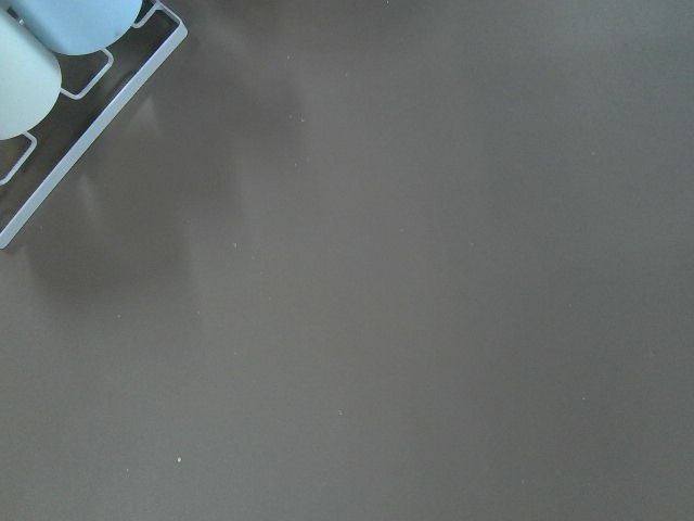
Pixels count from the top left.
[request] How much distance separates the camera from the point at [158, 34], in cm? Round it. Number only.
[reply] 39
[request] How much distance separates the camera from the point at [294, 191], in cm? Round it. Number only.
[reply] 39
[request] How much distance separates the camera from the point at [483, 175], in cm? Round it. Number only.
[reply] 39
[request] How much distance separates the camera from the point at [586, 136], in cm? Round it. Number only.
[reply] 39
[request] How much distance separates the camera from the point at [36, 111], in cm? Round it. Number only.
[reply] 30
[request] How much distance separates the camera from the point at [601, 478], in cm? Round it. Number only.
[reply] 37
